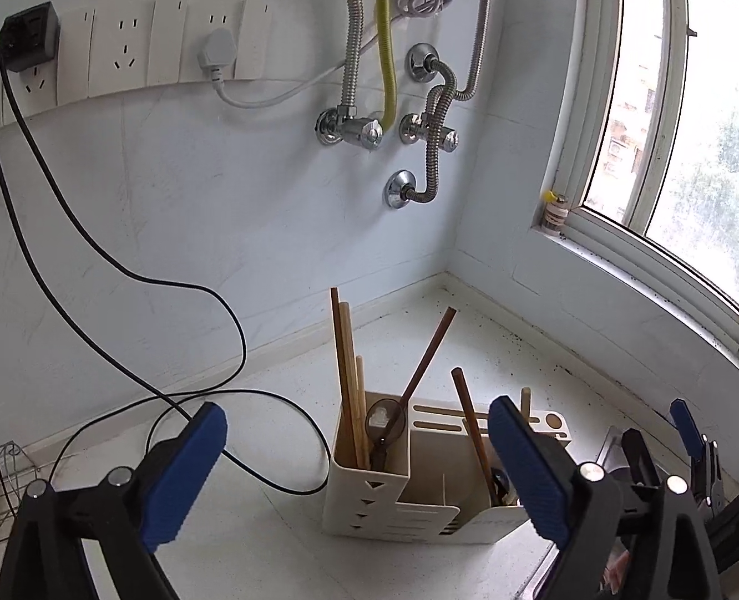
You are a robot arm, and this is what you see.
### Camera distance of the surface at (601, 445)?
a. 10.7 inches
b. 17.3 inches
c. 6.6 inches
b

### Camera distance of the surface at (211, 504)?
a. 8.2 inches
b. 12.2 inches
b

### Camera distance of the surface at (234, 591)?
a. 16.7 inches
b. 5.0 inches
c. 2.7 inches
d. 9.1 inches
d

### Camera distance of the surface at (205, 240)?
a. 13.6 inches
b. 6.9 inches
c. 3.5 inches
a

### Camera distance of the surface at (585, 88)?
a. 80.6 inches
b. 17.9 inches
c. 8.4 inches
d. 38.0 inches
b

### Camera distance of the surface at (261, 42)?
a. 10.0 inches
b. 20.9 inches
a

